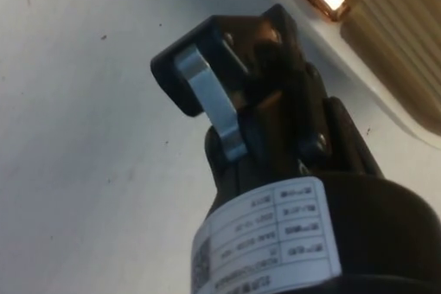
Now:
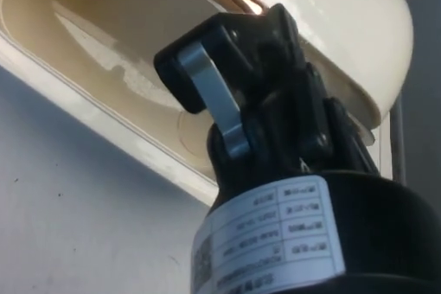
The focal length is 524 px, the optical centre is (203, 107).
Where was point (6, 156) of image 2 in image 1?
[93, 1]
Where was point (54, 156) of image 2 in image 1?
[159, 13]
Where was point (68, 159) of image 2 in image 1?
[176, 21]
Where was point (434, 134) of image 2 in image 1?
out of view
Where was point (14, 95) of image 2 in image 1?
out of view
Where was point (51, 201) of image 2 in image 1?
[145, 76]
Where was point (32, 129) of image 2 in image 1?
out of view
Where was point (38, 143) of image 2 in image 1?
out of view
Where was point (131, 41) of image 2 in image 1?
out of view
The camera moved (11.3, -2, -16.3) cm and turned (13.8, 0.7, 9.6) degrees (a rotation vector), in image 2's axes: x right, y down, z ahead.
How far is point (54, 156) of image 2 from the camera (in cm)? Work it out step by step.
Same point in image 1: (159, 13)
Lens distortion: small
With the camera's turn undone = (159, 13) rotated by (-13.8, -0.7, -9.6) degrees = (149, 149)
Parallax in x = 149 - 54 = 95 px
Pixels from centre = 149 - 203 = -54 px
Depth = (focal length * move right - pixels from centre * move ahead) / parallax = (524 * 11.3 - (-54) * (-16.3)) / 95 = (5921.2 - 880.2) / 95 = 5041 / 95 = 53.1 cm
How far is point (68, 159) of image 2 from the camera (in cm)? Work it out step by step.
Same point in image 1: (176, 21)
Lens distortion: small
With the camera's turn undone = (176, 21) rotated by (-13.8, -0.7, -9.6) degrees = (167, 154)
Parallax in x = 167 - 68 = 99 px
Pixels from centre = 167 - 203 = -36 px
Depth = (focal length * move right - pixels from centre * move ahead) / parallax = (524 * 11.3 - (-36) * (-16.3)) / 99 = (5921.2 - 586.8) / 99 = 5334.4 / 99 = 53.9 cm
